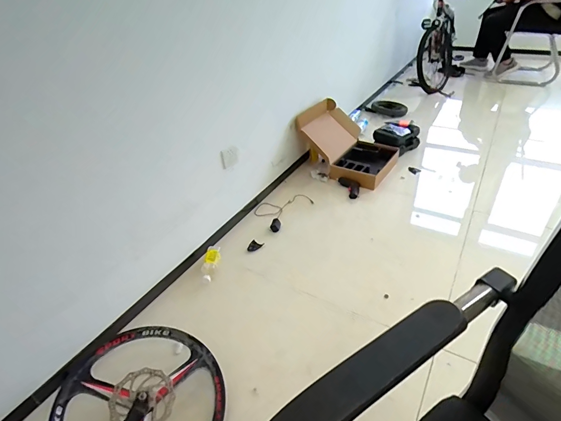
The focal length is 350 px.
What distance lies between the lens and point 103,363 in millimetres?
1009

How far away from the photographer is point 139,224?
1.100m

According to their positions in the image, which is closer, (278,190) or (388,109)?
(278,190)

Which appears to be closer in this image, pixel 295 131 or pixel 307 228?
pixel 307 228

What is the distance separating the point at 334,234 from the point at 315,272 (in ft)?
0.754

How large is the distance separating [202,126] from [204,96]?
0.121m

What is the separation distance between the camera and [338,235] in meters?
1.511

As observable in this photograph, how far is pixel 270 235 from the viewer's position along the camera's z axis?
1544 mm

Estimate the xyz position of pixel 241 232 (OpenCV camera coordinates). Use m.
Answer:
(-0.171, 0.095, 1.547)

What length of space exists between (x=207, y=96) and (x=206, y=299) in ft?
2.337

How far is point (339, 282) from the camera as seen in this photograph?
4.377 feet

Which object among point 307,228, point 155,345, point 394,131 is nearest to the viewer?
point 155,345

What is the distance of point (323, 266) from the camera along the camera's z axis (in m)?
1.395

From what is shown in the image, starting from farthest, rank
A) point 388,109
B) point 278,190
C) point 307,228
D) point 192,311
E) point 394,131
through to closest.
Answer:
point 388,109
point 394,131
point 278,190
point 307,228
point 192,311

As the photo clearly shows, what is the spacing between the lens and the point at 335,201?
5.744 feet

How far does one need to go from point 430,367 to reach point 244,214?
974 millimetres

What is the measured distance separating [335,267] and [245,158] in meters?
0.645

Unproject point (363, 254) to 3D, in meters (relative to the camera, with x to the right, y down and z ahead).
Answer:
(0.329, 0.173, 1.392)

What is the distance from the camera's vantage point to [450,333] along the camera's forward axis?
0.362 m

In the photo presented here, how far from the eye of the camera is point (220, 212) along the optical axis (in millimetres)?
1533

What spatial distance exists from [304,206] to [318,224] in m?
0.177

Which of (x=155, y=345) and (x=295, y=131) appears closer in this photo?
(x=155, y=345)

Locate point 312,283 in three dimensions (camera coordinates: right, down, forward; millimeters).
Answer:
(123, 277, 1340)
